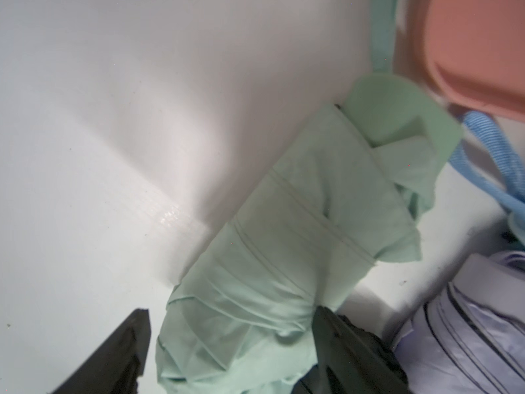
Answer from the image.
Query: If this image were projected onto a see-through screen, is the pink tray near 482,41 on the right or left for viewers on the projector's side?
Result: right
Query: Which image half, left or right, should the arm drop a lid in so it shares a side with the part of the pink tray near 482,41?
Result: right
